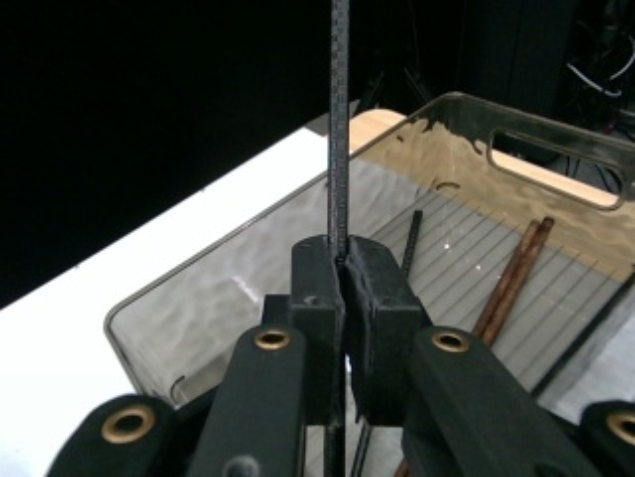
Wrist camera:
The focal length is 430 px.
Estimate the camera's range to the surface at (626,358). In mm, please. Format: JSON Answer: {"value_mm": 227}
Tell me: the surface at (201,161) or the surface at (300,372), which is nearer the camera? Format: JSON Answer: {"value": "surface at (300,372)"}
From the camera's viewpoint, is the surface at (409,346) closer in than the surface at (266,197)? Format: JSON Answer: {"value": true}
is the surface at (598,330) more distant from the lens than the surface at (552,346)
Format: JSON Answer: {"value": false}
